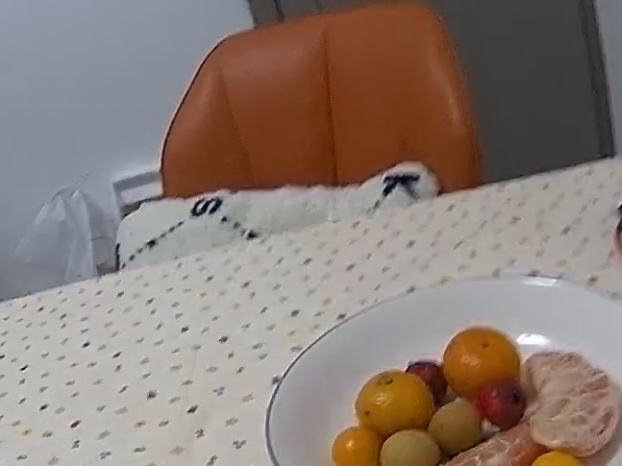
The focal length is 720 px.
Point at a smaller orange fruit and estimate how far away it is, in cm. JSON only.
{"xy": [392, 402], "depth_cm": 34.3}
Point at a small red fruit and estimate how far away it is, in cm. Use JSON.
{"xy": [499, 402], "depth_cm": 32.0}
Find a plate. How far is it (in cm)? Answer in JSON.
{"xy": [547, 314], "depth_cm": 37.4}
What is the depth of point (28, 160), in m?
1.97
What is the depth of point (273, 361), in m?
0.48
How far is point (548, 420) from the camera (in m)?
0.30
